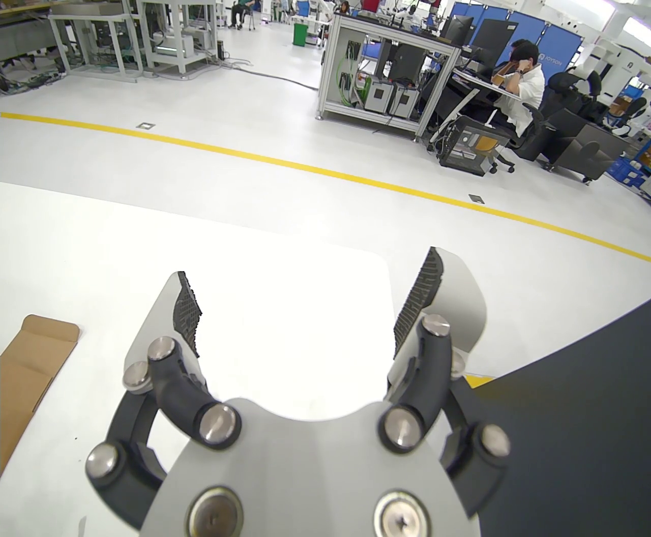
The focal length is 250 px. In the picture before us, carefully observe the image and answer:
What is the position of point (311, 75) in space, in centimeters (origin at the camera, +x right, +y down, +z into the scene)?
(-7.9, -305.1, 383.0)

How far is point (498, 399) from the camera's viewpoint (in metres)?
0.726

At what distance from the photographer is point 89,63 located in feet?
9.500

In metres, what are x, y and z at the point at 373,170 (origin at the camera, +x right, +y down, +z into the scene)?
(0.482, -0.791, 2.054)

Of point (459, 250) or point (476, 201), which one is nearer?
point (459, 250)

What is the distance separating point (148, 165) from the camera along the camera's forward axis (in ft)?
5.422

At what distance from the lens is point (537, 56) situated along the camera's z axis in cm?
194.7

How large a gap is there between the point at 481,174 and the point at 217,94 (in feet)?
9.820

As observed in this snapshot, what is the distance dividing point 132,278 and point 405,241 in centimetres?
144.4

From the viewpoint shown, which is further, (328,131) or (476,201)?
(328,131)

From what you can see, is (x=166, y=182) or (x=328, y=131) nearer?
(x=166, y=182)

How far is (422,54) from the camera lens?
257.4 centimetres

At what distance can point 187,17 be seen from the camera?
3.197 meters

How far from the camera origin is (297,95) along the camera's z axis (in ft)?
9.989

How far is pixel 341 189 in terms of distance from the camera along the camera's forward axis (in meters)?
1.787

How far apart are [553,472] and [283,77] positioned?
4521mm

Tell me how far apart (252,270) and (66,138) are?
252.0 centimetres

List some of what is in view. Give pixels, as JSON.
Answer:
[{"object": "carton", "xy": [30, 366]}]
